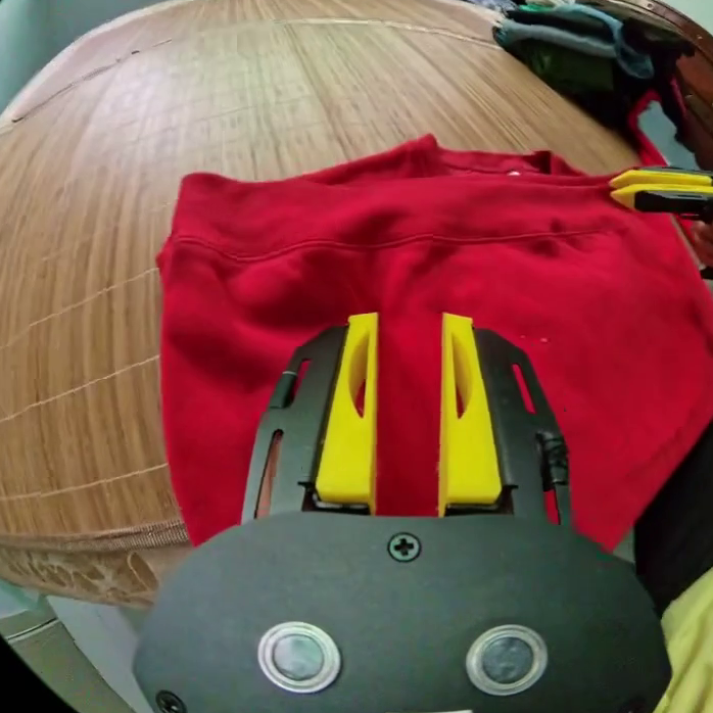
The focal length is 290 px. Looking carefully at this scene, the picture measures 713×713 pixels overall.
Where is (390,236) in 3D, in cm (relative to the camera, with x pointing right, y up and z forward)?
(2.3, 8.6, 19.6)

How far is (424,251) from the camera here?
19.7cm

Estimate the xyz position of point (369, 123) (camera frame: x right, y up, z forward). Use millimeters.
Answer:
(5, 280, 278)

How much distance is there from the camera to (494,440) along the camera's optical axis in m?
0.07

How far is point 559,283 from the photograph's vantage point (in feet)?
0.67

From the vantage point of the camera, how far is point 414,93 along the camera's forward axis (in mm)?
317

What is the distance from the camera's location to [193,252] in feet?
0.51

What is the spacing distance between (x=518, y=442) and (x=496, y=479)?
0.043ft

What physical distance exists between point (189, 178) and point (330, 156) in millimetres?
147

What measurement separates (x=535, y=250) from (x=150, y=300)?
0.33 meters

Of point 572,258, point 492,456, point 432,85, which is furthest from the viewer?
point 432,85

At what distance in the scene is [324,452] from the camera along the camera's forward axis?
0.08 meters

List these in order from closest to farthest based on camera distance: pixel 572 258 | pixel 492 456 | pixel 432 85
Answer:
pixel 492 456, pixel 572 258, pixel 432 85

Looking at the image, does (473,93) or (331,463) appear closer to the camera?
(331,463)

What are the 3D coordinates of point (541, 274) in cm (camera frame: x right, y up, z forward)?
(15.9, 6.9, 20.8)

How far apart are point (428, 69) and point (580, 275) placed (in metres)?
0.48

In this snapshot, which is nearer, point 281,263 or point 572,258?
point 281,263

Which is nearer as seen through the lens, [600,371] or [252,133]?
[600,371]

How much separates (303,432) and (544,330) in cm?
20.4

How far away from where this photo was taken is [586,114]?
440 mm

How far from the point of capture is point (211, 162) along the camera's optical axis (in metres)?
0.24

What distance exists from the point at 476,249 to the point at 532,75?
82.4 centimetres

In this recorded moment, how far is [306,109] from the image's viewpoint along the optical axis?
27.1cm
